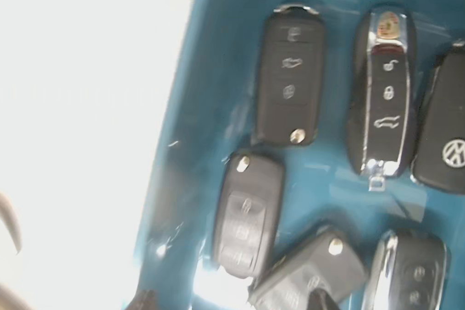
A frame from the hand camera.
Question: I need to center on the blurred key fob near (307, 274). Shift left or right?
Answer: right

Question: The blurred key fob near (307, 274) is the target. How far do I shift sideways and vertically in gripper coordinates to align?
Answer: right by 3.9cm, down by 5.3cm

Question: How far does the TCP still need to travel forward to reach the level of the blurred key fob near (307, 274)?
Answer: 5.1cm

